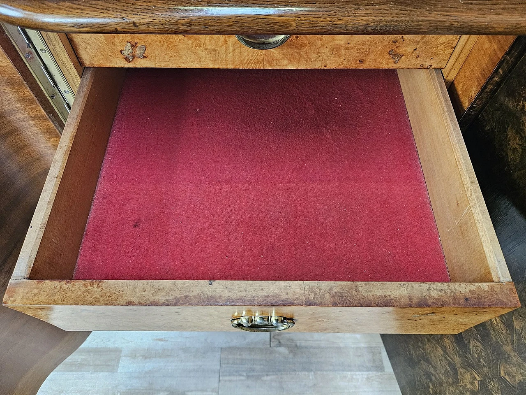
> depth from camera for the wooden drawer frame
Answer in a sentence.
It's about 46.5 cm away.
> camera to the open drawer distance pls
Tell me briefly.
About 53.3 cm from the camera.
> How far from the camera would you say the spot at pixel (x=440, y=291) is? Tell me briefly.
Around 47.0 cm.
